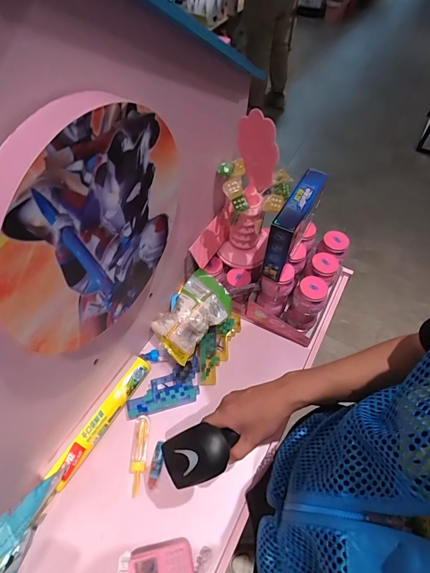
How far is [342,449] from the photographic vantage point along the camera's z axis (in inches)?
13.38

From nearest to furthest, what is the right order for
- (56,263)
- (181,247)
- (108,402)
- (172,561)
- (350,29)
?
(56,263), (172,561), (108,402), (181,247), (350,29)

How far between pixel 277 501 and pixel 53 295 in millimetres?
410

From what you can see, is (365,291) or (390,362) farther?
(365,291)

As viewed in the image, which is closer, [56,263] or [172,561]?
[56,263]

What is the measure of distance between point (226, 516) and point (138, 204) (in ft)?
1.74

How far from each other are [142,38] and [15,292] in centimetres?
28.5

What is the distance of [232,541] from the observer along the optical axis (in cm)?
56.3

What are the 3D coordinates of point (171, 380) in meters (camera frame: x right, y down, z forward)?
(-0.090, 0.193, 0.706)

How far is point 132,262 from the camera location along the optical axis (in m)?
0.48

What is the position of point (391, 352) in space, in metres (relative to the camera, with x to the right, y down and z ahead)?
(0.241, 0.090, 0.469)

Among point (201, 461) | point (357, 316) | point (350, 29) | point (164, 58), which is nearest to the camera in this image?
point (164, 58)

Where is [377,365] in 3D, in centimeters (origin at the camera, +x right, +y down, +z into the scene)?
(22.0, 10.7, 46.7)

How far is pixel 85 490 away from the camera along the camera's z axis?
1.976ft

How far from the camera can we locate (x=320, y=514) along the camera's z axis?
324 millimetres

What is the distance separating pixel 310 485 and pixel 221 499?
0.30 metres

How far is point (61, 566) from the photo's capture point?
21.17 inches

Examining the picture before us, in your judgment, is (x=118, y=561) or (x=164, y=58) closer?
(x=164, y=58)

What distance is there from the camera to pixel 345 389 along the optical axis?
0.47 metres

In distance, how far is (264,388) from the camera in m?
0.49

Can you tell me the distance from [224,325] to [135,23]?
0.56 metres

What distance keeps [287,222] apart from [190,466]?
1.288ft

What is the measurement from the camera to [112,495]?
1.981 ft
